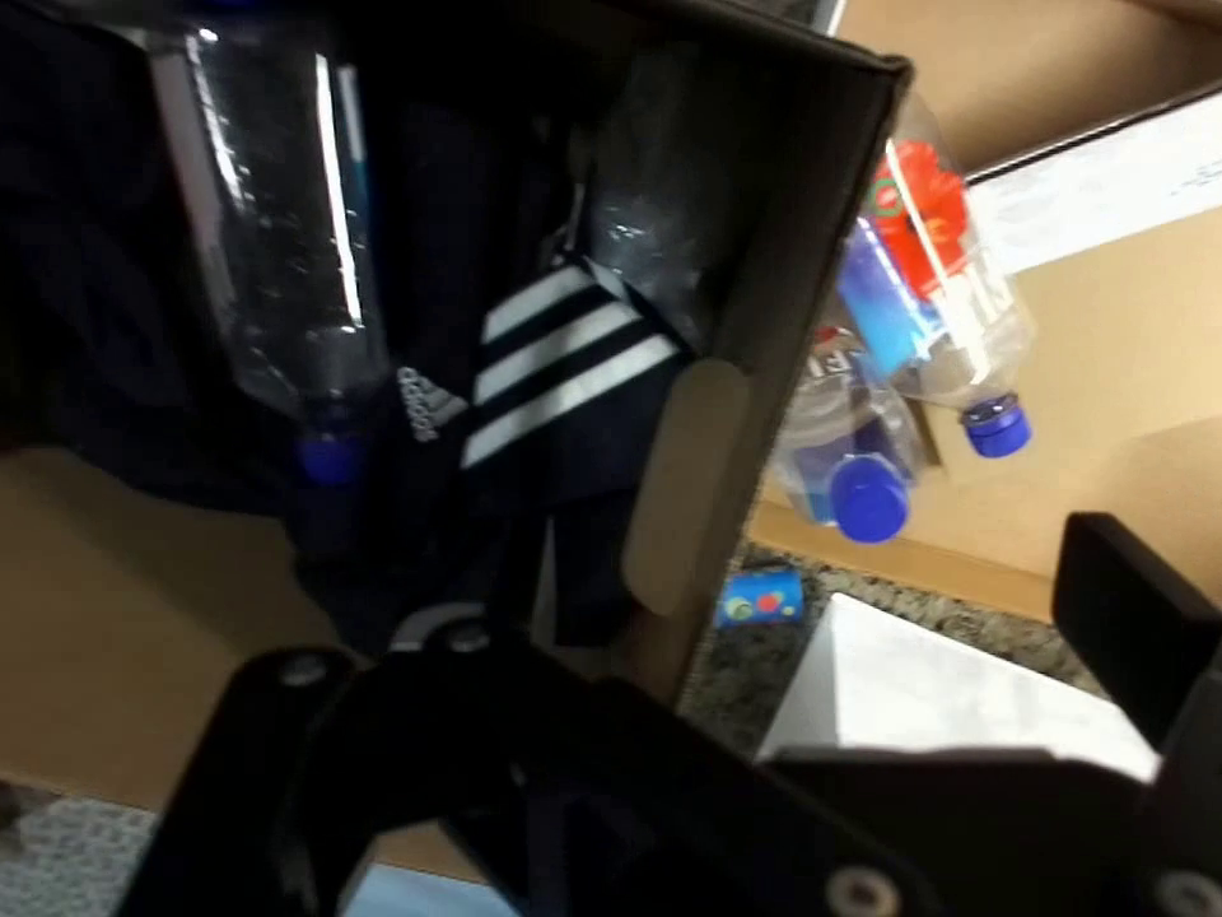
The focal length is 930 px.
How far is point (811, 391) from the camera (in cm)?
42.6
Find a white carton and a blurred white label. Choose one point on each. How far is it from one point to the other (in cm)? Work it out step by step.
White carton: at (929, 693), depth: about 50.6 cm
Blurred white label: at (1128, 180), depth: about 44.3 cm
Offset across the image: about 27.0 cm
Depth offset = 50.6 - 44.3 = 6.3 cm
Straight-line distance = sqrt(offset across the image^2 + depth offset^2) = sqrt(27.0^2 + 6.3^2) = 27.7 cm
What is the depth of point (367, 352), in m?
0.360
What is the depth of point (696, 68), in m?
0.385
